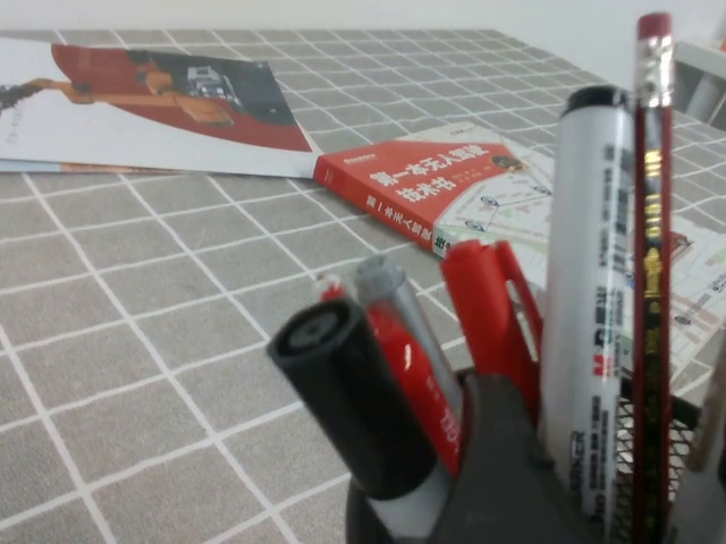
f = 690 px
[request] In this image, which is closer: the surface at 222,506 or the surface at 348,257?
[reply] the surface at 222,506
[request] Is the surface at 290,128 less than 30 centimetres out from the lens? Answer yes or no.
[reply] no
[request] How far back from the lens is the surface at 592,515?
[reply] 11 centimetres
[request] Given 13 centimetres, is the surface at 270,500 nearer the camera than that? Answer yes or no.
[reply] no
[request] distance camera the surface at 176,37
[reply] 63 centimetres
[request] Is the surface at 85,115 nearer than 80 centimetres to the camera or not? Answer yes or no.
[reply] yes
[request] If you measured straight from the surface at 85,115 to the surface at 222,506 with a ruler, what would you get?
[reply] 32 centimetres
